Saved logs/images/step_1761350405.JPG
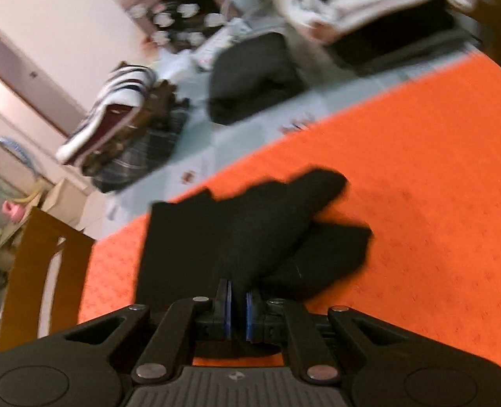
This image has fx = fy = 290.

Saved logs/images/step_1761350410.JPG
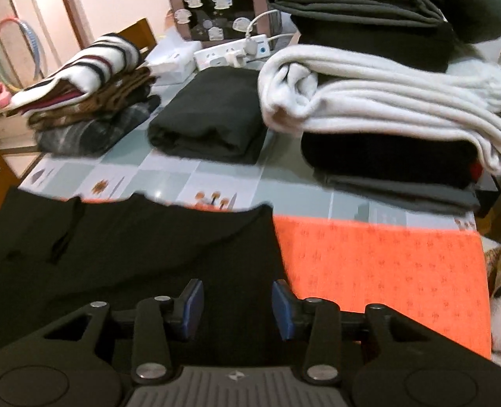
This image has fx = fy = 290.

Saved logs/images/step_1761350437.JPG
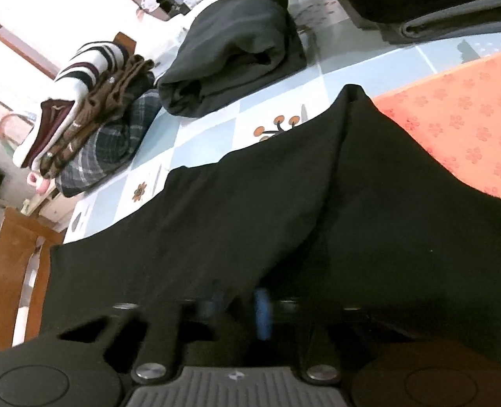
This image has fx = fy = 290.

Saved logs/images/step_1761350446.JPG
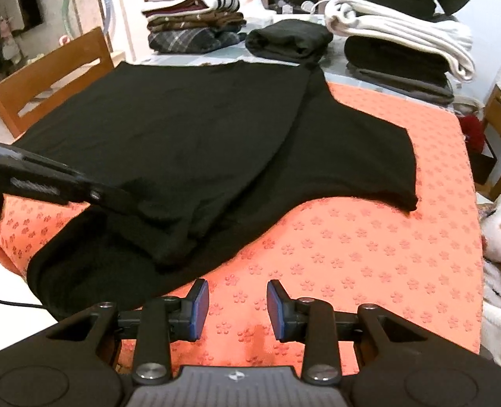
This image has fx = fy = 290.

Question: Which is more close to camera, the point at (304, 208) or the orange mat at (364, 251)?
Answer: the orange mat at (364, 251)

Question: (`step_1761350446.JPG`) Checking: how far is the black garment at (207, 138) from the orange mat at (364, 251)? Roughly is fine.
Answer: 10 in

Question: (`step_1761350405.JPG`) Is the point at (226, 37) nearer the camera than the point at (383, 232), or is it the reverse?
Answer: the point at (383, 232)

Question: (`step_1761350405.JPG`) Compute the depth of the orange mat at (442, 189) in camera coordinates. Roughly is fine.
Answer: 10 in

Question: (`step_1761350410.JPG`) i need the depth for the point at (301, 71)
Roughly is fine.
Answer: 11 in

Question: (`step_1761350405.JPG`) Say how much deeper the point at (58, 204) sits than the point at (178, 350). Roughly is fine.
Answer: 88 in

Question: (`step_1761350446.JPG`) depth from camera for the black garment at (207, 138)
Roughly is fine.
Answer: 15 in

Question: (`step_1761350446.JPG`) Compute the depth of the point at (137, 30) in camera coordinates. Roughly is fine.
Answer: 99 in

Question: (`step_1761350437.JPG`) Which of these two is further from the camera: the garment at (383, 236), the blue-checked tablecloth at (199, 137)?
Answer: the blue-checked tablecloth

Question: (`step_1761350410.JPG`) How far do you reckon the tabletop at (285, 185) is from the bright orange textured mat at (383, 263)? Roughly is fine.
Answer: 6 in

